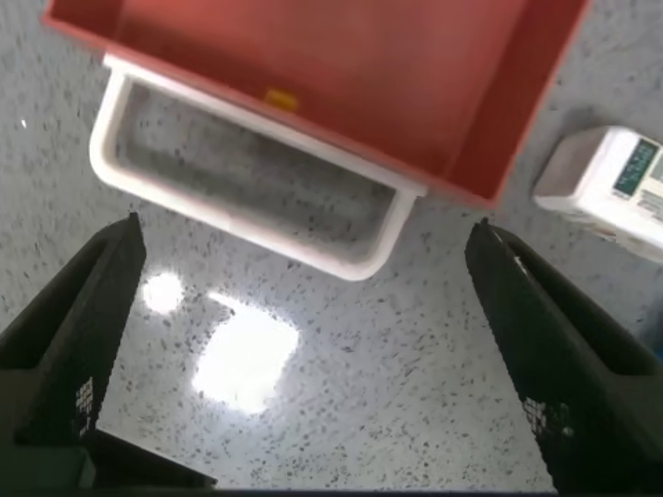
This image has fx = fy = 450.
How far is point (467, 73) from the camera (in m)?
0.23
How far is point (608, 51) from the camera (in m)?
0.23
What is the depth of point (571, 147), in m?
0.23
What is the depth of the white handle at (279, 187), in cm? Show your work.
Actual span: about 14.8 cm
Edges: (97, 115), (397, 235)
Span in pixels = sqrt((397 - 97)^2 + (235 - 115)^2) = 323 px
Distance from the camera = focal length * actual span / span in pixels = 450 * 14.8 / 323 = 20.6 cm
